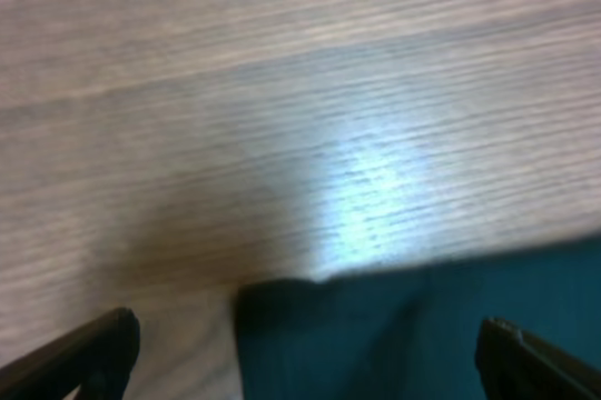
Relative to the jaws, the side-to-side position of the dark fabric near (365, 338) is 2.2 centimetres right.
The dark fabric is at a depth of 14.0 centimetres.
In the eye-in-hand camera, the up/down gap between the gripper's aim and the dark fabric is 3.7 centimetres down.
